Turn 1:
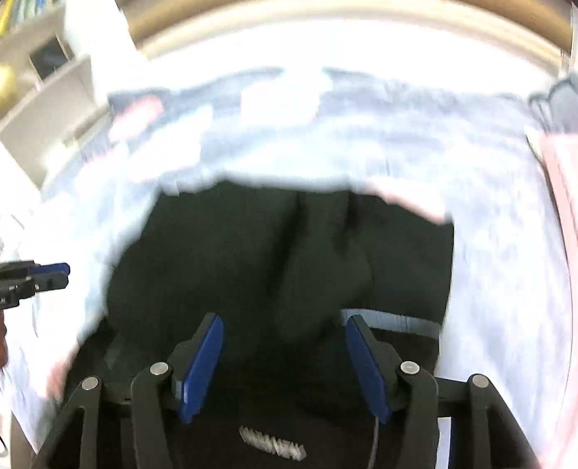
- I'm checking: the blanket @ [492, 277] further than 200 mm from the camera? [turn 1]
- Yes
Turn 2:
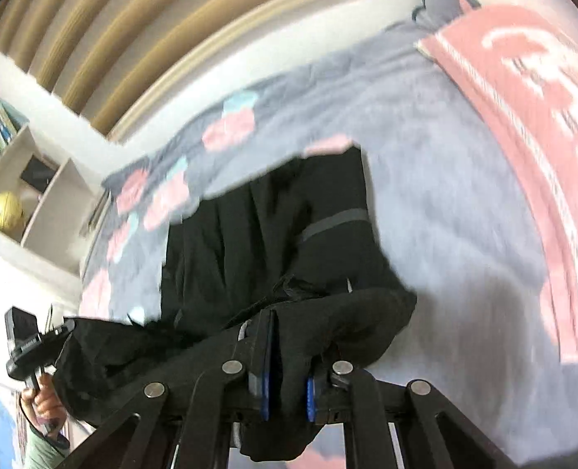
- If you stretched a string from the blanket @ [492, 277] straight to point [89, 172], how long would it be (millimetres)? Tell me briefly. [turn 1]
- Roughly 1022 mm.
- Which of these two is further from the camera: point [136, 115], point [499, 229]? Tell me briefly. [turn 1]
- Point [136, 115], I'd say.
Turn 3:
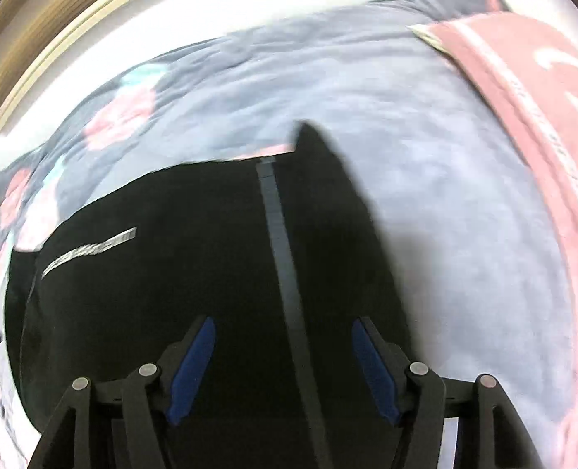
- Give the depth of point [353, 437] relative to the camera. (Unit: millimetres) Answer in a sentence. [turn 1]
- It's roughly 171 mm from the lens.
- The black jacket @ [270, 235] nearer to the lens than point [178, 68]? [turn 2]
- Yes
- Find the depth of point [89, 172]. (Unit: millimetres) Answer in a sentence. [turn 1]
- The depth is 623 mm.
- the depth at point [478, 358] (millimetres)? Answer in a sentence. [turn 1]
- It's about 204 mm away.
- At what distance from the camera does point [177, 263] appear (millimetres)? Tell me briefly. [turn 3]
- Somewhere near 160 mm.
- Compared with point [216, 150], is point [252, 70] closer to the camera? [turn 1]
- No
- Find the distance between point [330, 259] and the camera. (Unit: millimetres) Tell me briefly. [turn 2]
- Approximately 351 mm.
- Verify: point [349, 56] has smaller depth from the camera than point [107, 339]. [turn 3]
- No
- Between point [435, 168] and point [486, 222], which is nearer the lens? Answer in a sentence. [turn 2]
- The nearer one is point [486, 222].
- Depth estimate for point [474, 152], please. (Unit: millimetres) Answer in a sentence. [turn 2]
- The camera is 321 mm from point [474, 152].
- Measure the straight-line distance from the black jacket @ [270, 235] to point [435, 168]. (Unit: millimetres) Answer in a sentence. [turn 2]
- They're about 290 mm apart.
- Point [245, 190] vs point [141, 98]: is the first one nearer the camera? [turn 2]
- Yes
